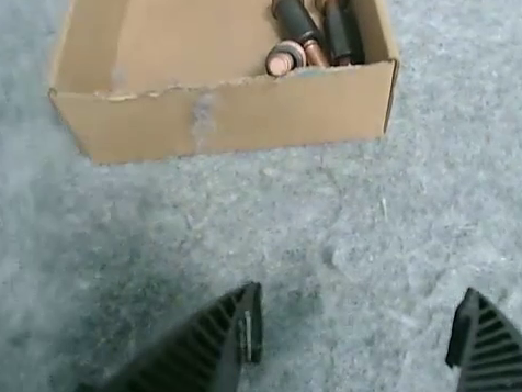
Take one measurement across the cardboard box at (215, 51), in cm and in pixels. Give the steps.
Physical size ≈ 14.9 cm
Edge pixels: (57, 51), (396, 51)
Apparent size = 396 - 57 = 339 px
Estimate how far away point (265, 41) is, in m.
0.293
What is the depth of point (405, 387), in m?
0.186
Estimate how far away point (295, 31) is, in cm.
27.2
